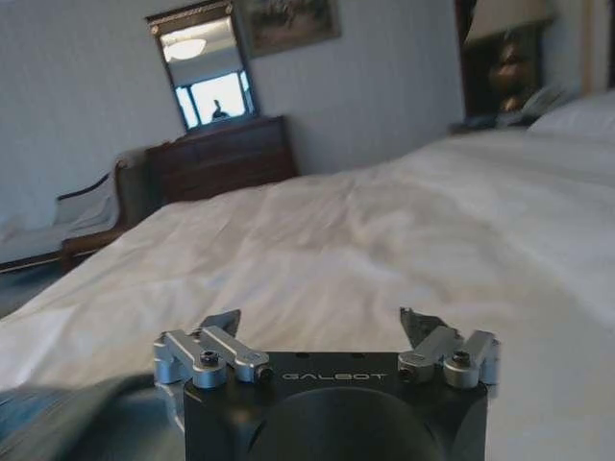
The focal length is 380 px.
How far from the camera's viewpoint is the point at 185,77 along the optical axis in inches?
127.36

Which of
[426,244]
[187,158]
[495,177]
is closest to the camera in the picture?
[426,244]

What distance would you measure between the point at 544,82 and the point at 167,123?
288.9 centimetres

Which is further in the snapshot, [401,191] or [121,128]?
[121,128]

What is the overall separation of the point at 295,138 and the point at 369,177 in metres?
2.12

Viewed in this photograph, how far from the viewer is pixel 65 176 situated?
353.5cm

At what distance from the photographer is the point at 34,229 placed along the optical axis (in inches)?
142.69

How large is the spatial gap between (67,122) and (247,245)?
3335mm

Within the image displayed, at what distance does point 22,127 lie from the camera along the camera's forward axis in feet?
11.14

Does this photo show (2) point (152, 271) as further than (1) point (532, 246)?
Yes

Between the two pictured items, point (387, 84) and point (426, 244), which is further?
point (387, 84)

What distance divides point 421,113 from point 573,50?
5.003 feet

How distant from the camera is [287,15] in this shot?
3.10 metres

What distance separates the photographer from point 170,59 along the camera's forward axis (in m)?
3.19

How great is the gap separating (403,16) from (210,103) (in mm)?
1781

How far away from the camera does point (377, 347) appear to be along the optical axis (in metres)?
0.47

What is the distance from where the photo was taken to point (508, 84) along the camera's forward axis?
6.702 ft

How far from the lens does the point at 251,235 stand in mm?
992

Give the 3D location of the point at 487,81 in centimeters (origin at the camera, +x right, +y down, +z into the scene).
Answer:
(148.9, -122.5, 300.6)

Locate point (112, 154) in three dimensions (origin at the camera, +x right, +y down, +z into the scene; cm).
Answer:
(-175.8, -73.0, 346.2)

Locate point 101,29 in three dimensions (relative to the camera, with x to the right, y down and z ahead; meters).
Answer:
(-1.697, -1.717, 3.137)

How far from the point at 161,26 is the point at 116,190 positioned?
1.44m

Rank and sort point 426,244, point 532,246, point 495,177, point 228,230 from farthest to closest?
1. point 228,230
2. point 495,177
3. point 426,244
4. point 532,246
